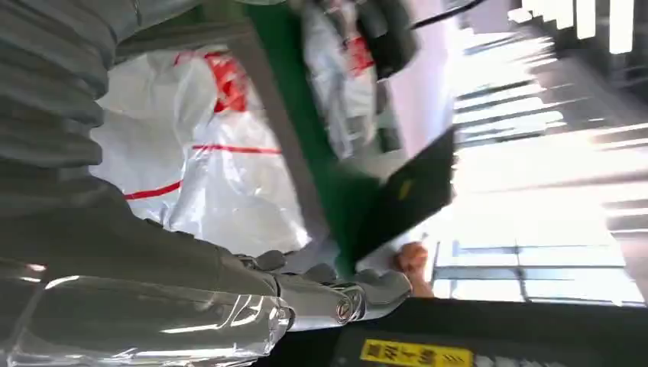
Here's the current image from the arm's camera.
Q: Guess how far point (313, 52) is from the lens. Tell me briefly.
A: Roughly 0.394 m.
Q: Farther one, point (318, 69) or point (497, 350)? Answer in a sentence.
A: That would be point (318, 69).
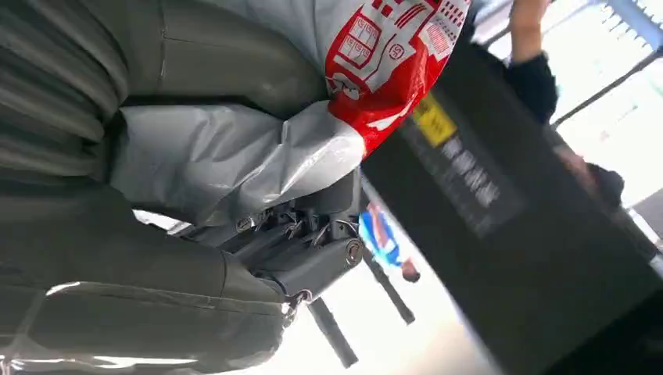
Q: Guess how far point (526, 330) is from the lens. Tell me briefly.
A: Roughly 0.249 m.
